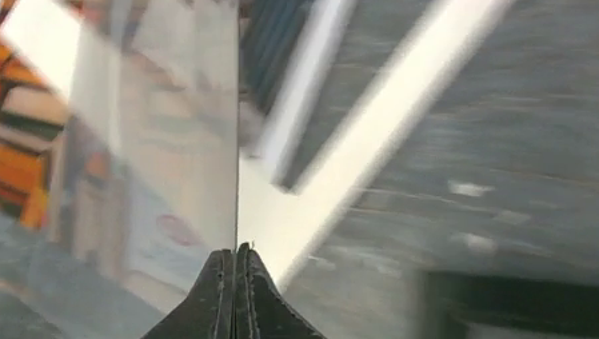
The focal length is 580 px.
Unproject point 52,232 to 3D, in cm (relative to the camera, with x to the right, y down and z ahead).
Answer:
(-16.0, 4.1, 35.8)

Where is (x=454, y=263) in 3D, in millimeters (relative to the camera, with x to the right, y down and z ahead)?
(68, 42, 263)

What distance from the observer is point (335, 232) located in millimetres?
286

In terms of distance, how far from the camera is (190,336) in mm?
85

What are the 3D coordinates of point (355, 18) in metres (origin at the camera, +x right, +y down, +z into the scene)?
(0.028, -0.078, 0.305)

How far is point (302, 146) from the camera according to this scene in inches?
11.89

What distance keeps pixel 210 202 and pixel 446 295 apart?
0.436 ft

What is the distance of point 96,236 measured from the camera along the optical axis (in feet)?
1.126

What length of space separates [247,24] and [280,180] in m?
0.094

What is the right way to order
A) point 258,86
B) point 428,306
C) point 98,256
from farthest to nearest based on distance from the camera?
1. point 98,256
2. point 258,86
3. point 428,306

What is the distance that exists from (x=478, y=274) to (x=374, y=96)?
0.098 m

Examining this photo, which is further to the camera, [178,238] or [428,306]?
[178,238]

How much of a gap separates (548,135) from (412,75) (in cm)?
6.7

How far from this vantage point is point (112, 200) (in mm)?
343

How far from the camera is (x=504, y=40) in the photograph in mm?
274

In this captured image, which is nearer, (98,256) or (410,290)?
(410,290)

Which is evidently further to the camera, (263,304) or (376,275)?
(376,275)

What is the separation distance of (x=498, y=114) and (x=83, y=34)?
0.269m

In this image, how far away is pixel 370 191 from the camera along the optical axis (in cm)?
28.4

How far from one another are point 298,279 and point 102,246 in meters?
0.130

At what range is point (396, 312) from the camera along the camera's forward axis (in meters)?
0.268

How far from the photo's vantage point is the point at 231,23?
13.15 inches

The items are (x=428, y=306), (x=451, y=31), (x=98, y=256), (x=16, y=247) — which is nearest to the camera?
(x=428, y=306)
